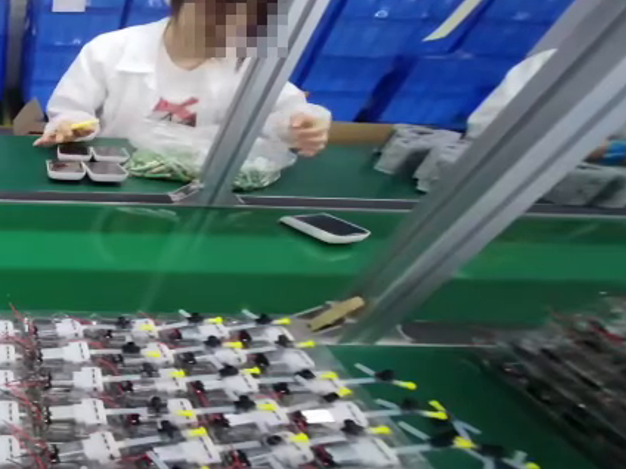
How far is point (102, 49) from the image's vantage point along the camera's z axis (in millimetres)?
954

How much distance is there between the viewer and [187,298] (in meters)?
1.012

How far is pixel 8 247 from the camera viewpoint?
3.630 feet

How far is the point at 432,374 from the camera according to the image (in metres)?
0.624

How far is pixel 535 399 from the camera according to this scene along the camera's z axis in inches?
23.01
